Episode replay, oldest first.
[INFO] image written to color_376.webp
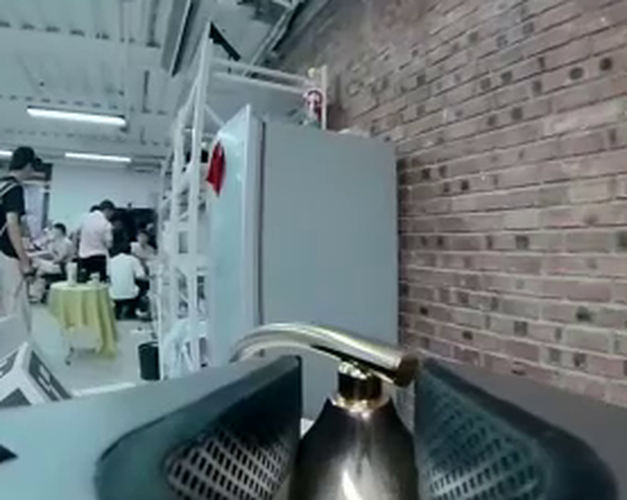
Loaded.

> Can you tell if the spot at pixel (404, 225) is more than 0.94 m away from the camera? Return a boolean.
true
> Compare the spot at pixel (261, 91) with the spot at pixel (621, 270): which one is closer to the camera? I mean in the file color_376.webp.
the spot at pixel (621, 270)
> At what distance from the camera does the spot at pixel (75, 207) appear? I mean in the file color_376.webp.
approximately 4.86 m
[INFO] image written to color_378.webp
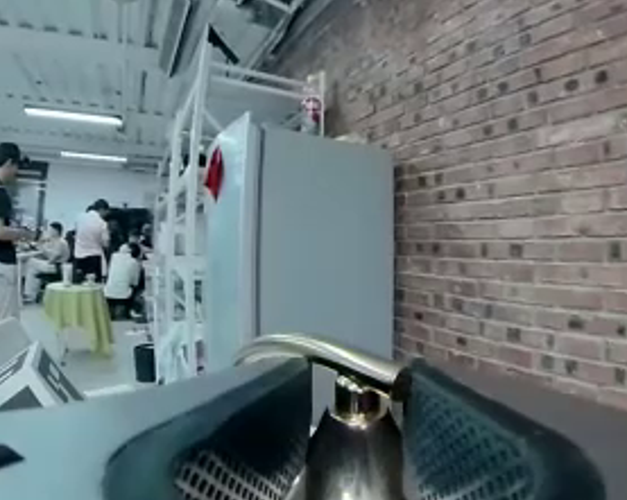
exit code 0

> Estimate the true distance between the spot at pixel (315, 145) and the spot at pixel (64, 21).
approximately 3.03 m
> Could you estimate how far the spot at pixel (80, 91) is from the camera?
approximately 3.72 m
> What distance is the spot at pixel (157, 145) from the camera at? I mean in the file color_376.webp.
approximately 5.11 m
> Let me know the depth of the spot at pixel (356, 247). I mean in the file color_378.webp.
approximately 1.11 m
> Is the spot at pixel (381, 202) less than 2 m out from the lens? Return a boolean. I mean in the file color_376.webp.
true
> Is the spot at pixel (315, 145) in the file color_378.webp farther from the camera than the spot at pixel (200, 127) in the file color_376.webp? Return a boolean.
false
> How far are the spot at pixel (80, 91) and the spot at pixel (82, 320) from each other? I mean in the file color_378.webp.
approximately 2.87 m
